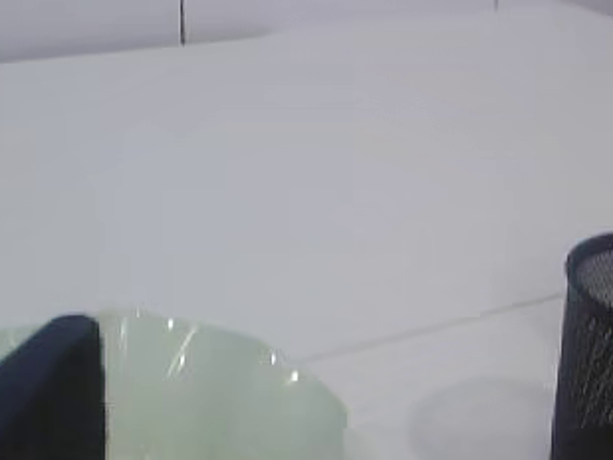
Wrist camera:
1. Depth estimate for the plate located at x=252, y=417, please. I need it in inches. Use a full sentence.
In this image, the depth of the plate located at x=252, y=417 is roughly 16.6 inches.
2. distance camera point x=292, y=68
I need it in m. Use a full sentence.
In this image, the depth of point x=292, y=68 is roughly 0.938 meters.
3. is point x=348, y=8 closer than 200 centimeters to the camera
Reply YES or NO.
YES
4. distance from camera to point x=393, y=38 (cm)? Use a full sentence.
Point x=393, y=38 has a depth from the camera of 103.6 centimeters.
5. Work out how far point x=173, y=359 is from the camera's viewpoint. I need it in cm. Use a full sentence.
Point x=173, y=359 appears at a camera distance of 45.1 centimeters.
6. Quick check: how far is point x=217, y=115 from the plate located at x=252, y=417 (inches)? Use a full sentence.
In the real scene, point x=217, y=115 and the plate located at x=252, y=417 are separated by 17.4 inches, point to point.
